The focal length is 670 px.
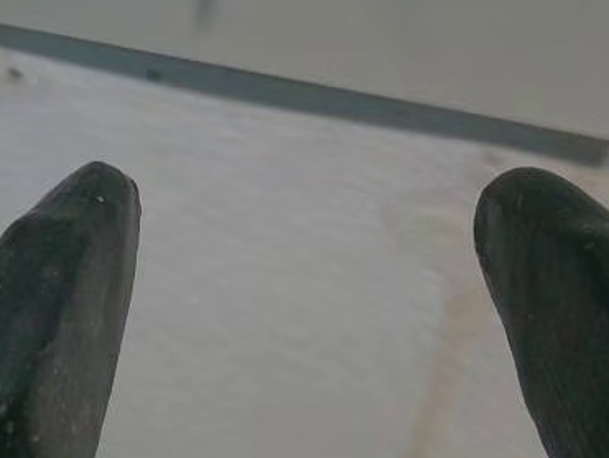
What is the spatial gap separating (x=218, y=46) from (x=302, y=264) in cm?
8.3

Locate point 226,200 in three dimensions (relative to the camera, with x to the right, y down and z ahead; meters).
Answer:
(-0.027, -0.010, 0.231)

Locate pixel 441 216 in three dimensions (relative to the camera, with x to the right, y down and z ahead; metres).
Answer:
(0.044, -0.004, 0.220)

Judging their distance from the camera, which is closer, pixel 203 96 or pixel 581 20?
pixel 581 20

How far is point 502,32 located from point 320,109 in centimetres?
5.8

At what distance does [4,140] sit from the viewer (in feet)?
0.779

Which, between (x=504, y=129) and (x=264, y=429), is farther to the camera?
(x=264, y=429)

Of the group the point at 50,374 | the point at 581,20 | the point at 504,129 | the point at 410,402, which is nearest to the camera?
the point at 50,374

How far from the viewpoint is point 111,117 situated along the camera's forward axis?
223 millimetres

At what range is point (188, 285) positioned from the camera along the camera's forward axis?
10.00 inches

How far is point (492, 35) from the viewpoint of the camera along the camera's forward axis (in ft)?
0.607

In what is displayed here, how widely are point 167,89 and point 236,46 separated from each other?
0.031 m

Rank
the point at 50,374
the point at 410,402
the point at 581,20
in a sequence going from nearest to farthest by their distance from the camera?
the point at 50,374 → the point at 581,20 → the point at 410,402

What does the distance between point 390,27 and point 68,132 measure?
0.390ft

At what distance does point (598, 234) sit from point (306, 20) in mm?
132

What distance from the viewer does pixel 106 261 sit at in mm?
81

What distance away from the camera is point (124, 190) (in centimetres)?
9.3

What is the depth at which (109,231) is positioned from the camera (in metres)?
0.082

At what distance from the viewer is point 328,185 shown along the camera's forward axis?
221mm

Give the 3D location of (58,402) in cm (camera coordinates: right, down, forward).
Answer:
(-2.4, 1.7, 6.5)

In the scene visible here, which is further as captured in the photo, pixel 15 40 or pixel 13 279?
pixel 15 40

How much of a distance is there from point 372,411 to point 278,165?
0.352 ft

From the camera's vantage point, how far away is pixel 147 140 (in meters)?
0.225
